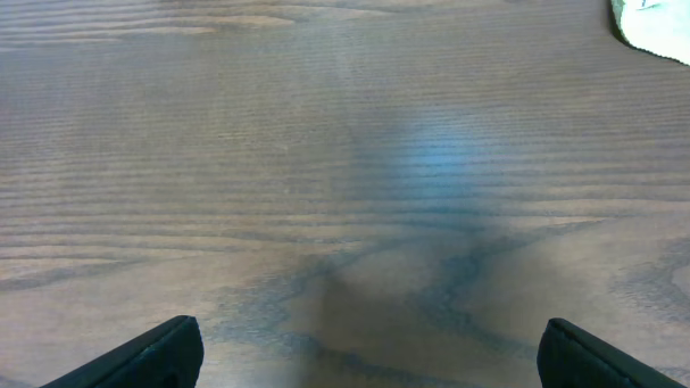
How far must the fingertips go to be at the green cloth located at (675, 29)?
Answer: 30.8 centimetres
